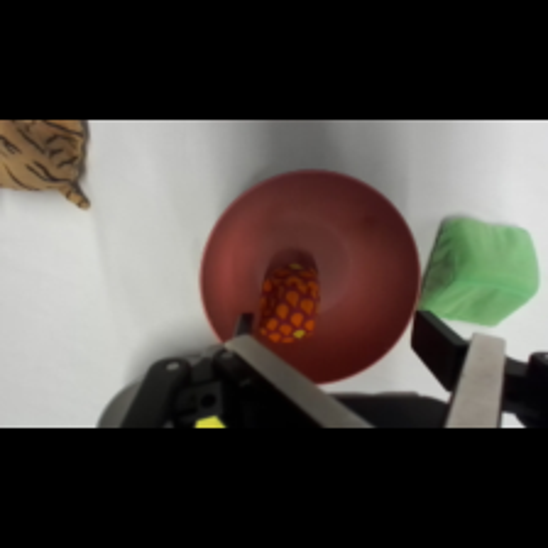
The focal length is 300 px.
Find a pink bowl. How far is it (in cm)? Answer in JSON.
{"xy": [355, 233], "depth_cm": 26.8}
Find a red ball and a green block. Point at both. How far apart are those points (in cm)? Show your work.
Red ball: pixel (292, 302), depth ≈ 25.0 cm
Green block: pixel (483, 270), depth ≈ 24.1 cm
Difference in the image plane ≈ 15.7 cm
Depth difference = 25.0 − 24.1 = 0.9 cm
Total distance = √(difference in the image plane² + depth difference²) = √(15.7² + 0.9²) = 15.7 cm
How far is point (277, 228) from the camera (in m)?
0.273
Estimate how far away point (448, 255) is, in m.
0.256
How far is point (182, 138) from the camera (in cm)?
26.5
